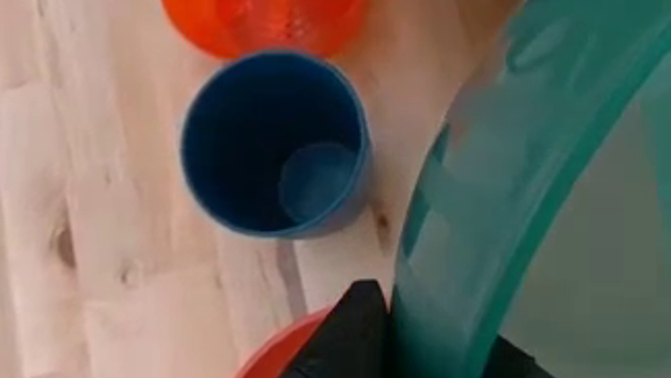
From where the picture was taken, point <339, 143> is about 14.5 inches away.
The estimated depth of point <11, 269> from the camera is 15.8 inches.
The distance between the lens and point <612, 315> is 5.3 inches.
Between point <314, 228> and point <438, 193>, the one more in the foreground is point <438, 193>.
